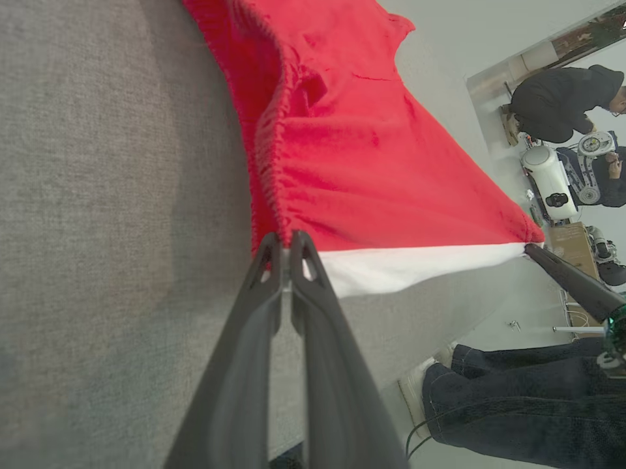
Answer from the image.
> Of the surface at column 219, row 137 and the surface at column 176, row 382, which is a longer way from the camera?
The surface at column 219, row 137.
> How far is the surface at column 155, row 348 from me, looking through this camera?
About 132 millimeters.
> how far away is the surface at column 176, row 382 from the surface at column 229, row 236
About 72 millimeters.
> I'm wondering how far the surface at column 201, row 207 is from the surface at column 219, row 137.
About 41 millimeters.
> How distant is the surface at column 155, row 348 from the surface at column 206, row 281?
About 37 millimeters.
